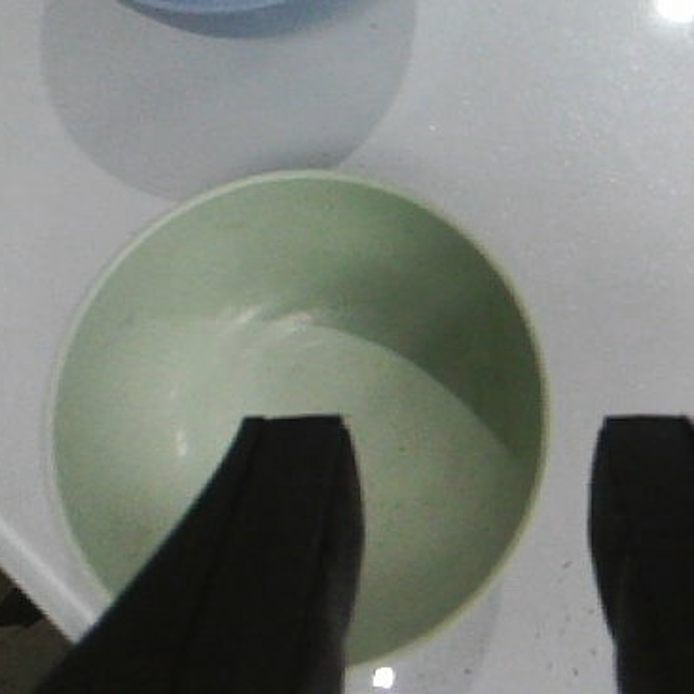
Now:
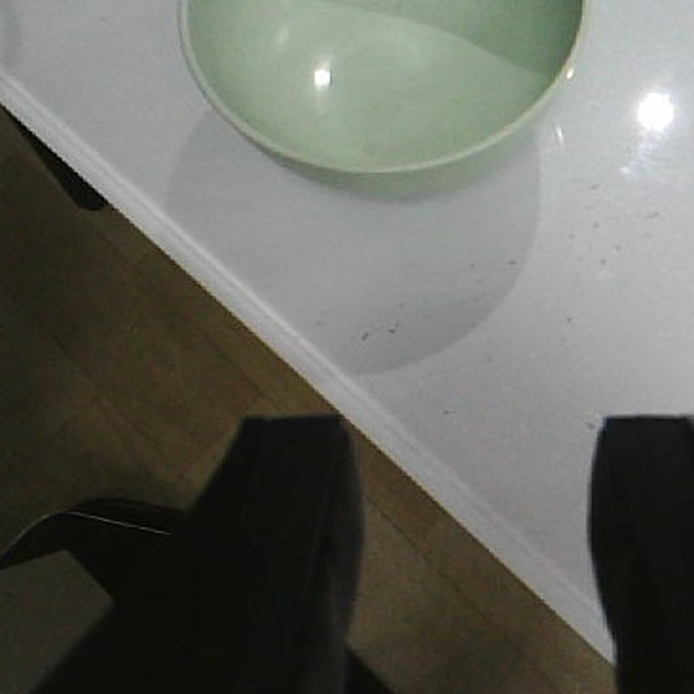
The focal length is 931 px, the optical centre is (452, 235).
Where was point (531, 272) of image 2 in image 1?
[486, 680]
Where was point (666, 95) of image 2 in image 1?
hidden
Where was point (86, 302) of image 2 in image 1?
hidden
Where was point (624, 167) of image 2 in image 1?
hidden
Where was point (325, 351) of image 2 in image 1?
out of view
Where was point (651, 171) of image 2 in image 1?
hidden
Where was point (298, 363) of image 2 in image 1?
out of view
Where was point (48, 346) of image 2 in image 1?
hidden
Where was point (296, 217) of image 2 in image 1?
hidden
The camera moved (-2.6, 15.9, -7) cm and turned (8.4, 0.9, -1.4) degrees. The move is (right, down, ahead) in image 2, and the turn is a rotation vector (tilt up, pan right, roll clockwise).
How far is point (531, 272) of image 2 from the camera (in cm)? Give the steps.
Same point in image 1: (486, 680)
Lens distortion: small
Without the rotation = (486, 680) rotated by (-8.4, -0.9, 1.4) degrees = (460, 862)
Parallax in y = 862 - 272 = 590 px
Pixels from centre = 862 - 235 = 627 px
Depth = (focal length * move down - pixels from centre * move ahead) / parallax = (931 * 15.9 - 627 * (-7)) / 590 = (14802.9 - (-4389)) / 590 = 19191.9 / 590 = 32.5 cm
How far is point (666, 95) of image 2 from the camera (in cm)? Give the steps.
Same point in image 1: hidden, so can't triangulate
Depth by eye ≈ 35.7 cm
